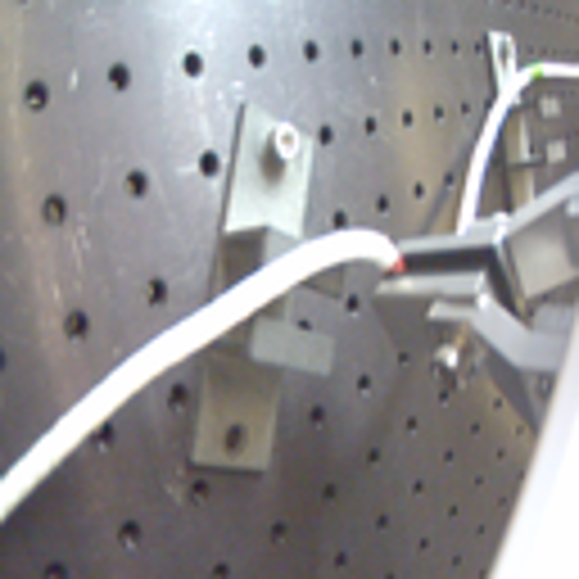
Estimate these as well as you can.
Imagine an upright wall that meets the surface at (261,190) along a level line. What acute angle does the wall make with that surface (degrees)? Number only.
88

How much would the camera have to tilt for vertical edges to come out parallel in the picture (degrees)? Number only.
54

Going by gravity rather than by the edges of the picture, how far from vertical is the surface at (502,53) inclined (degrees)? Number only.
90

